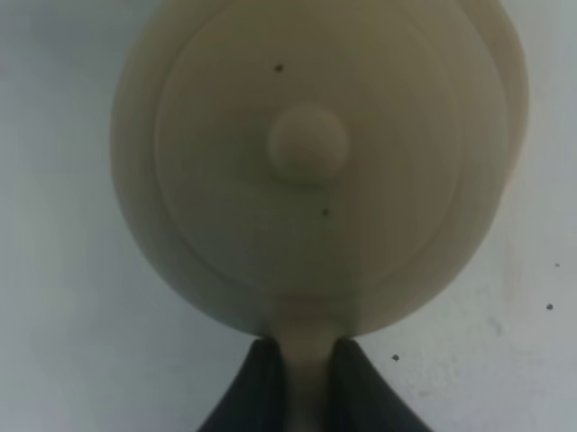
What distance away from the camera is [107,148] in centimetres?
19.7

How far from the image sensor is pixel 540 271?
0.639 feet

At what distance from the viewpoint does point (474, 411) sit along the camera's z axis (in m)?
0.21

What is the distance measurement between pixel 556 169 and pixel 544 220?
1.8 centimetres

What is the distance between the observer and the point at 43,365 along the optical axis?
0.22 meters

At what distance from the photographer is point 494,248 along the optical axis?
19.4 cm

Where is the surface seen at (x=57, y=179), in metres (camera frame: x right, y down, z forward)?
(-0.084, -0.012, 0.201)

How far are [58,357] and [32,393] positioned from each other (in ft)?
0.07

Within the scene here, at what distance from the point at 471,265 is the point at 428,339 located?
3.2 cm

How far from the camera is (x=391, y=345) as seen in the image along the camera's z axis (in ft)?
0.67

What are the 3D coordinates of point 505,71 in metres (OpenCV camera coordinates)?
(0.070, -0.046, 0.177)

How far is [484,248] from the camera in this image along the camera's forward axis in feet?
0.64

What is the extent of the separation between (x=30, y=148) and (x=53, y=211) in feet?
0.08

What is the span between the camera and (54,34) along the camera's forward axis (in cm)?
19.0

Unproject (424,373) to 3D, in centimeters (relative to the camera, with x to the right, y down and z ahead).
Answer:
(5.1, 6.0, 20.7)

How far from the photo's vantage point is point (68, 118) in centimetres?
19.6

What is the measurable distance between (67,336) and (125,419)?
0.04 metres

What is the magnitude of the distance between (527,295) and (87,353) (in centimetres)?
16.7
